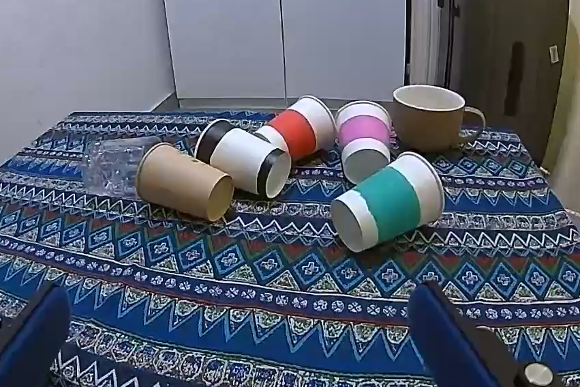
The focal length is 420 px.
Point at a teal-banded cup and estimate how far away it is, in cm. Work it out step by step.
Position in the image: (388, 201)
Edges: (368, 176), (406, 233)
Span in the image = sqrt((406 - 368)^2 + (233 - 176)^2) = 69 px
Physical span: about 6.1 cm
Distance = focal length * physical span / span in the image = 420 * 6.1 / 69 = 37.1 cm
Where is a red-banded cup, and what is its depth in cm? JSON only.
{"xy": [299, 127], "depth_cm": 49.0}
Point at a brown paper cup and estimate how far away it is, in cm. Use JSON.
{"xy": [185, 181], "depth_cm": 41.4}
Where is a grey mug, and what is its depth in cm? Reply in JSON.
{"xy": [430, 117], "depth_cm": 47.3}
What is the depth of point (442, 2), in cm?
111.9
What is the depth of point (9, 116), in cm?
96.3
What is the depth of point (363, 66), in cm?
158.3
